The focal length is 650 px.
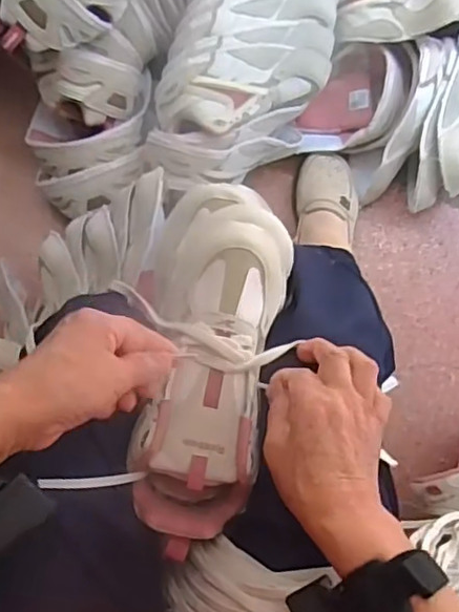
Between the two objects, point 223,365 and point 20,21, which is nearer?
point 223,365

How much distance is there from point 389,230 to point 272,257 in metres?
0.508

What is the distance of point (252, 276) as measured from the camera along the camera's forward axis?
0.480 m

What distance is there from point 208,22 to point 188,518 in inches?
24.68

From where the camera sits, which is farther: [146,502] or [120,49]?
[120,49]

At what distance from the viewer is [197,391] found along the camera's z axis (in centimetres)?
45.4

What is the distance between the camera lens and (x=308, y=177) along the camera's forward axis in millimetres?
933

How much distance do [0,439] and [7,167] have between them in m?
0.711

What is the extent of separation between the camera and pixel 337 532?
0.367 m

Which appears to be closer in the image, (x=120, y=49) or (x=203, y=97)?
(x=203, y=97)

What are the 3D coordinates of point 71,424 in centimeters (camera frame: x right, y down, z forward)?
(-9.0, 6.7, 36.1)

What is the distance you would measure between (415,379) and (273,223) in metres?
0.486

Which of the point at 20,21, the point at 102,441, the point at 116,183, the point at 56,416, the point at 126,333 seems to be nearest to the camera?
the point at 56,416

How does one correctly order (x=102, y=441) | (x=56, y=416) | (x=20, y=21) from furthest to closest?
(x=20, y=21), (x=102, y=441), (x=56, y=416)

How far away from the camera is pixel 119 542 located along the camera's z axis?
17.79 inches

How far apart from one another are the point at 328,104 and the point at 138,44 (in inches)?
11.17

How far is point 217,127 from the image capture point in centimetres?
80.7

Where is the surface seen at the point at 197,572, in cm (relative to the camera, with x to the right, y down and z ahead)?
(-2.3, 19.9, 46.6)

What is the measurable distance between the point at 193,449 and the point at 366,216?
0.615 metres

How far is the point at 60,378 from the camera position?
0.348 metres

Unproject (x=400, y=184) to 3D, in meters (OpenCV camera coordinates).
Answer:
(0.249, -0.175, 0.977)

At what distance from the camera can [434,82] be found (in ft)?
2.989

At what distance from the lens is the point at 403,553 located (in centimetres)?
35.2
